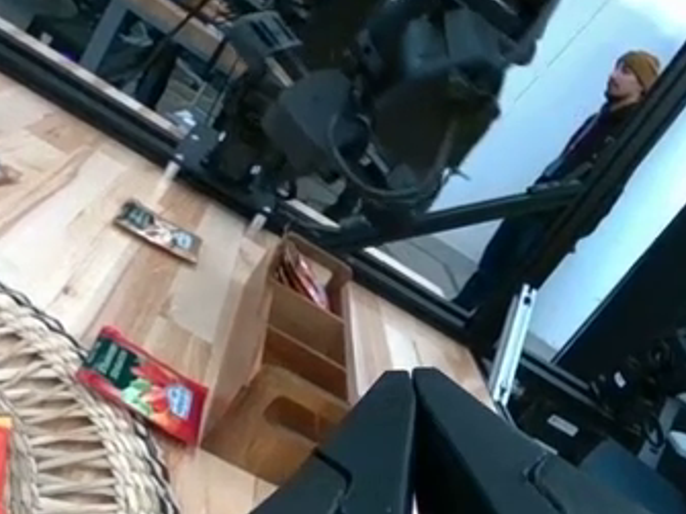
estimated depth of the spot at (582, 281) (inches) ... 123.3
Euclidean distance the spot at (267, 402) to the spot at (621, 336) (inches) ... 79.9
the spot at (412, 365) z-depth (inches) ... 26.3
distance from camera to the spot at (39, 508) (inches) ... 10.7
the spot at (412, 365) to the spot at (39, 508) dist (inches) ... 17.4
